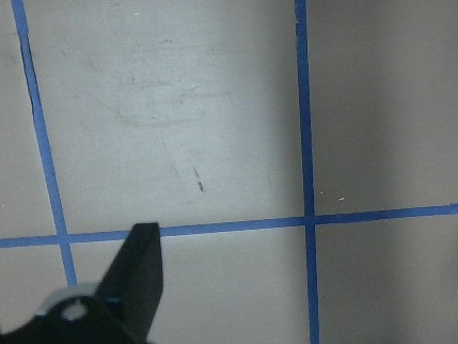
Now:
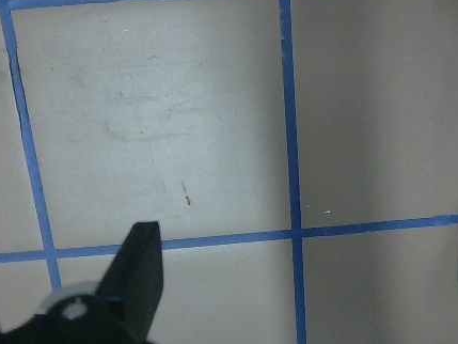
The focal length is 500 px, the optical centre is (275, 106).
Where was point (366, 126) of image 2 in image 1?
[382, 112]
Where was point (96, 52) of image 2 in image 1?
[108, 36]
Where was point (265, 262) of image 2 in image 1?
[278, 249]
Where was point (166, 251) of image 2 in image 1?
[178, 239]
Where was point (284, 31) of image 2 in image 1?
[298, 15]
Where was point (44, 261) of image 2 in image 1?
[57, 245]
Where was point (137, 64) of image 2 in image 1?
[149, 48]
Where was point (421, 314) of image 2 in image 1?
[435, 303]
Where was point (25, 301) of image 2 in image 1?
[38, 285]
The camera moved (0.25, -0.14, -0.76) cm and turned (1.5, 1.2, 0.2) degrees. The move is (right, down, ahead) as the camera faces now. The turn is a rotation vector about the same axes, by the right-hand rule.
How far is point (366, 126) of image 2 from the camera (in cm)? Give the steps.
In image 1: (382, 112)
Lens distortion: small
Without the rotation = (382, 112) rotated by (-1.5, -1.2, -0.2) degrees = (371, 125)
Parallax in x = 371 − 366 = 5 px, too small to triangulate
Depth ≈ 46.7 cm
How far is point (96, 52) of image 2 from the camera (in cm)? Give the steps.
In image 1: (108, 36)
Lens distortion: small
Without the rotation = (108, 36) rotated by (-1.5, -1.2, -0.2) degrees = (97, 49)
Parallax in y = 49 − 52 = -3 px, too small to triangulate
Depth ≈ 43.6 cm
